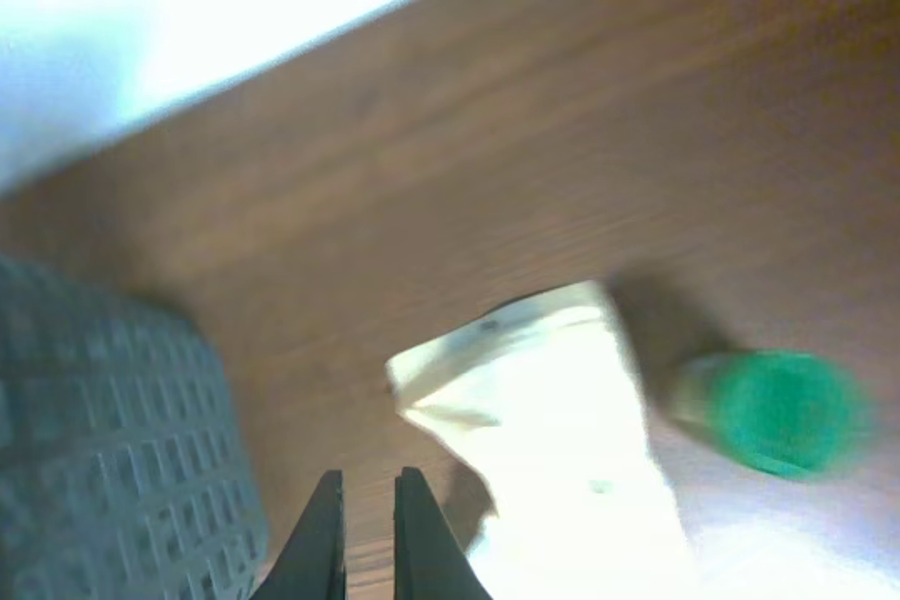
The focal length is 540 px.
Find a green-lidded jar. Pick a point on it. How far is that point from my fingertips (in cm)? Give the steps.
Where the fingertips would meet: pixel (377, 496), depth ≈ 9.5 cm
Green-lidded jar: pixel (774, 402), depth ≈ 27.6 cm
Ahead = object depth - fingertip depth = 27.6 - 9.5 = 18.1 cm
Right of the fingertips ≈ 20.4 cm
Down from the fingertips ≈ 1.9 cm
Distance = √(ahead² + right² + down²) = √(18.1² + 20.4² + 1.9²) = 27.3 cm
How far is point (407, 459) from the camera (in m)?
0.395
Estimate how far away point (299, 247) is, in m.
0.431
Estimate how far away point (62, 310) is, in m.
0.253
